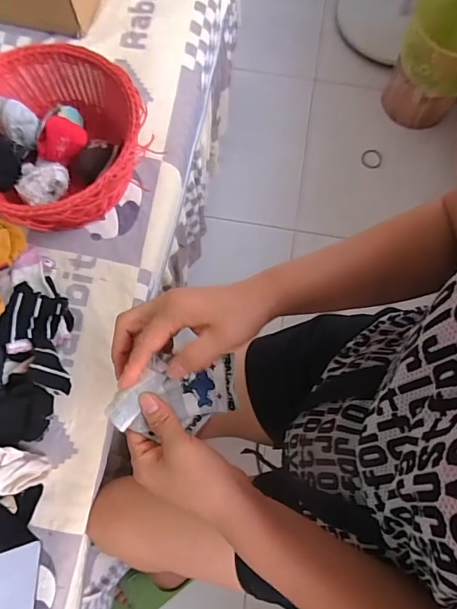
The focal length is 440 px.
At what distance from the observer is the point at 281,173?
1254 millimetres

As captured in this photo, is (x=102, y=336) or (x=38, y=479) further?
(x=102, y=336)

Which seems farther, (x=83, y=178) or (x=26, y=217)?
(x=83, y=178)

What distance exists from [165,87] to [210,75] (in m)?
0.121

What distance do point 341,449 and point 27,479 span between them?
384 millimetres

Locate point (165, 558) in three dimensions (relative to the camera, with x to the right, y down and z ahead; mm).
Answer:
(-82, 325, 512)

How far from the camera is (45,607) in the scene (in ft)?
1.606

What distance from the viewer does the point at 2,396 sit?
0.515 m

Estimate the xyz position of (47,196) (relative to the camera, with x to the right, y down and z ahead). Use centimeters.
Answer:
(-27.2, -15.1, 65.7)

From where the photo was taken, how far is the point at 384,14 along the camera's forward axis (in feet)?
4.804

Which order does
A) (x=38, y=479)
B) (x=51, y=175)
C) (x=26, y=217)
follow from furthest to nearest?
1. (x=51, y=175)
2. (x=26, y=217)
3. (x=38, y=479)

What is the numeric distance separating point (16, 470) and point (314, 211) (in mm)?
981

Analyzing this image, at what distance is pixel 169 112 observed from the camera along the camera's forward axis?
0.759 m

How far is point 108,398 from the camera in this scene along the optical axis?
1.953 ft

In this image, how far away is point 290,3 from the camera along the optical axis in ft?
4.742

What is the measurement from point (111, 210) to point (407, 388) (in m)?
0.523

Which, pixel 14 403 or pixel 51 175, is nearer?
pixel 14 403

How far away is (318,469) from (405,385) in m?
0.159

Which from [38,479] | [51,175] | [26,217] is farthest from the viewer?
[51,175]

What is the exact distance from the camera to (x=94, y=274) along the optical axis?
2.143ft

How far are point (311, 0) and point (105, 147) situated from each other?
1141mm

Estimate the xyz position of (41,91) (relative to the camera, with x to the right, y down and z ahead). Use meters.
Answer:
(-0.297, -0.323, 0.714)

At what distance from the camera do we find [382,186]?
1279mm
